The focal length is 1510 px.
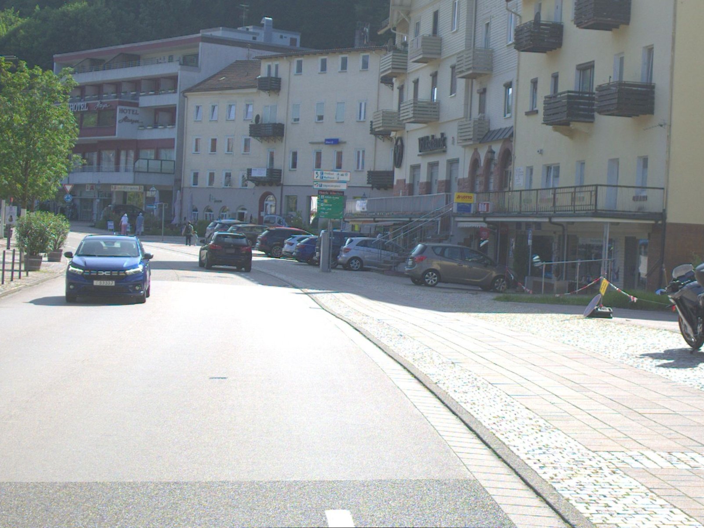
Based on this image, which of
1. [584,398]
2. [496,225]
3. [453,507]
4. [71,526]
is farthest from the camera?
[496,225]

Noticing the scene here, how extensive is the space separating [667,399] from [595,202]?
35.0m

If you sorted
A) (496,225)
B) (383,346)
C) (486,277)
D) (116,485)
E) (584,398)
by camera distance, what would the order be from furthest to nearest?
(496,225), (486,277), (383,346), (584,398), (116,485)

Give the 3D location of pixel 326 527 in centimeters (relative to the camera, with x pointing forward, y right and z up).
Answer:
(799, -13, -139)

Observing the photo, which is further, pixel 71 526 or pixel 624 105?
pixel 624 105

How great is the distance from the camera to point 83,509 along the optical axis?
8505 millimetres

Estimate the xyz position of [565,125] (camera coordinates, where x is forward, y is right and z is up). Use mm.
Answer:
(57711, 8186, 5271)

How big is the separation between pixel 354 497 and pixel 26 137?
48.8 metres

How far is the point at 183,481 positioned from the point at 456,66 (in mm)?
69395

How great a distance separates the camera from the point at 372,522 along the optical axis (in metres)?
8.25

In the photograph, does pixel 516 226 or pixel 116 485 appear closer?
pixel 116 485

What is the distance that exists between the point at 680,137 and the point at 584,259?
10233 millimetres

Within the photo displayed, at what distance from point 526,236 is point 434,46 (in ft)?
54.6

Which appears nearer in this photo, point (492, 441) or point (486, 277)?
point (492, 441)

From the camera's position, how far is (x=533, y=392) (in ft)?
51.1

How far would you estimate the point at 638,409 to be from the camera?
14119mm

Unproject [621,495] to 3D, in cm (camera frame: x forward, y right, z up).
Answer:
(919, 165, -140)

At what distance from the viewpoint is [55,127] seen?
5410cm

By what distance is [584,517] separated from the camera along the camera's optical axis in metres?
8.51

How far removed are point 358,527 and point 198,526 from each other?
2.88 feet

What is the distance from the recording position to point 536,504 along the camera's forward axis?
355 inches

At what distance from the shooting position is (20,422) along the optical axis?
12.6 meters

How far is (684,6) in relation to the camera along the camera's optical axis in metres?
49.1
